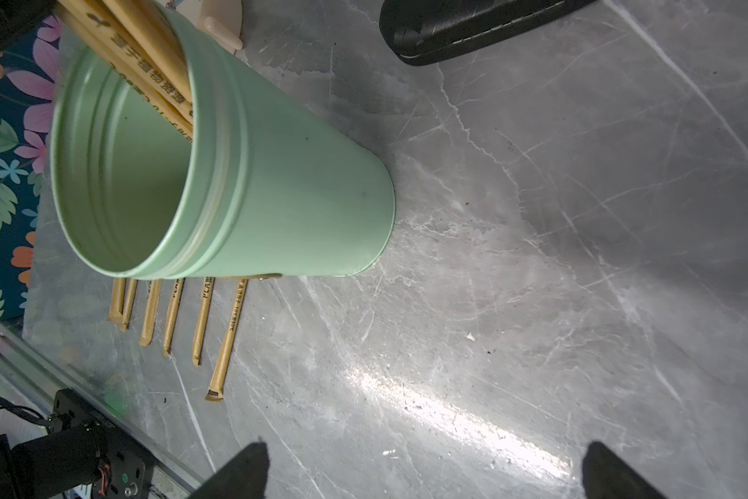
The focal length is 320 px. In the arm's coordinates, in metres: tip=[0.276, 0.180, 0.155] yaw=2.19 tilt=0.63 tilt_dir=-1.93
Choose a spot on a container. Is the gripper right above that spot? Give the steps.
Container: at (272, 197)
Spot straight below the gripper: (492, 364)
Gap right in the picture: about -0.078 m
Gap up in the picture: about 0.085 m
Picture right, in the arm's axes = (cos(yaw), sin(yaw)) = (cos(2.19), sin(2.19)) = (-0.580, 0.814)
Picture up, in the arm's axes = (-sin(yaw), cos(yaw)) = (-0.814, -0.580)
Move = gap right * picture right + gap up * picture up = -0.078 * (-0.580, 0.814) + 0.085 * (-0.814, -0.580) = (-0.024, -0.113) m
Goal = tip + move = (0.276, 0.180) + (-0.024, -0.113) = (0.252, 0.067) m
Length of the move = sqrt((-0.024)^2 + (-0.113)^2) = 0.116 m
Lined up (within 0.02 m)? 0.116 >= 0.02, so no
